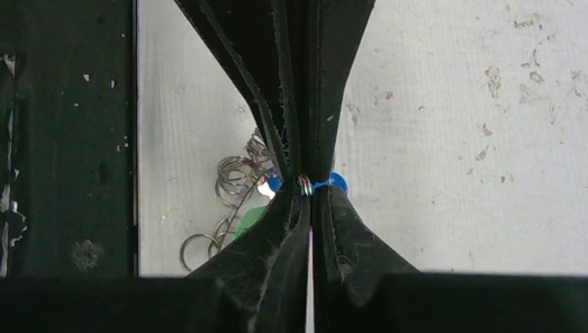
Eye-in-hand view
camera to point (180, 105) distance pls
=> Approximately 28.8 cm
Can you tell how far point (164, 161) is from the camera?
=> Approximately 28.3 cm
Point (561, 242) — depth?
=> Approximately 30.6 cm
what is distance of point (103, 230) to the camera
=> Approximately 27.4 cm
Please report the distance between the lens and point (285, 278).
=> Approximately 8.3 cm
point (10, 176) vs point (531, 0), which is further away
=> Point (531, 0)
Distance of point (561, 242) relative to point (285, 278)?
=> Approximately 28.4 cm
